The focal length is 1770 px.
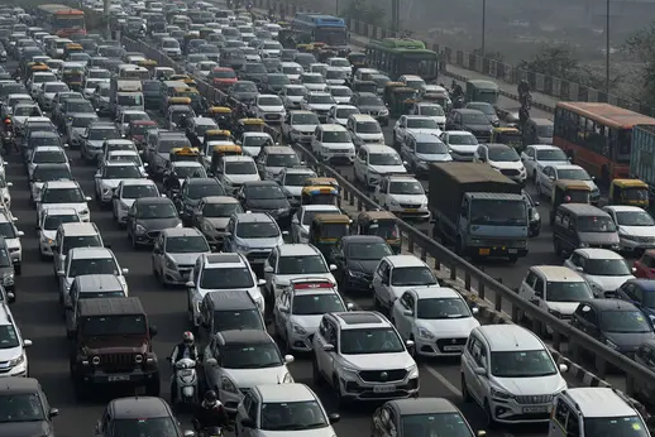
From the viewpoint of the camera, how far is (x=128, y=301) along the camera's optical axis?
1245 inches

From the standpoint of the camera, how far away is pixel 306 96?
77.4 meters

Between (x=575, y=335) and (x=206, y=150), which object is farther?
(x=206, y=150)

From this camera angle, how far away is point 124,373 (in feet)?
97.4

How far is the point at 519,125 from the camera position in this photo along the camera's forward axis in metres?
72.5

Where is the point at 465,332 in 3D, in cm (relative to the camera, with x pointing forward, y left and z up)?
(3291, -257, -212)

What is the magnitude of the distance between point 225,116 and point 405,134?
33.1 feet

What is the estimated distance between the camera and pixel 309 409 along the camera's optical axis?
2558 centimetres

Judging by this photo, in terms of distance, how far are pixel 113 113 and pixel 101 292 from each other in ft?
138

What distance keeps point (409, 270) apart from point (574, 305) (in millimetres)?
3550

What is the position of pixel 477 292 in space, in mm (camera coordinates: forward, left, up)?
(40279, -3405, -1681)

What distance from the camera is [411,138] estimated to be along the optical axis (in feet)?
200

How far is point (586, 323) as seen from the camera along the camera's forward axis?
3393 centimetres

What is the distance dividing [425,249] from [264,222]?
399cm

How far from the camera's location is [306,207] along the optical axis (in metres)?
45.6

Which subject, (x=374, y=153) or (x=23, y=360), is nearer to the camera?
(x=23, y=360)

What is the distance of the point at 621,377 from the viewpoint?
1283 inches

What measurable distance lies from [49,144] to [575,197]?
18.6 meters

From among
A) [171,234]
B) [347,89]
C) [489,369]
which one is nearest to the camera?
[489,369]

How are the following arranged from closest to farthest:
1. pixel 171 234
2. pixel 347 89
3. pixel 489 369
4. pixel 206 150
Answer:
pixel 489 369 → pixel 171 234 → pixel 206 150 → pixel 347 89

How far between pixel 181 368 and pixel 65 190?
20.1 metres

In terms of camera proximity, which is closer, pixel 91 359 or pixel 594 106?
pixel 91 359

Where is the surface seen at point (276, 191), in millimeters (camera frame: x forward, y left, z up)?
(49095, 1418, 753)
